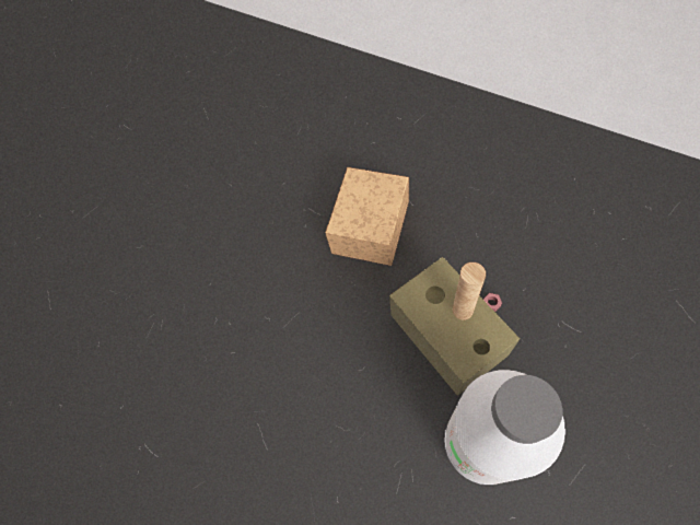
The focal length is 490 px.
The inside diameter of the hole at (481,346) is 1.2 centimetres.
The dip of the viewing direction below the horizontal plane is 63°.
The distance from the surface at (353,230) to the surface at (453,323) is 11.3 centimetres.
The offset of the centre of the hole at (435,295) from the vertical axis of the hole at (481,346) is 5.1 centimetres.
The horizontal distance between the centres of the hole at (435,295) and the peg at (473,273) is 2.3 centimetres.
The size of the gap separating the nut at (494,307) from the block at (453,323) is 1.2 centimetres.
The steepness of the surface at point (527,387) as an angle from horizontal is 0°.
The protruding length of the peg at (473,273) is 6.6 centimetres.
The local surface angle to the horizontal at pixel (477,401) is 63°.
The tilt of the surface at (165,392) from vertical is 90°.
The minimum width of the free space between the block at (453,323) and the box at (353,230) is 3.6 centimetres.
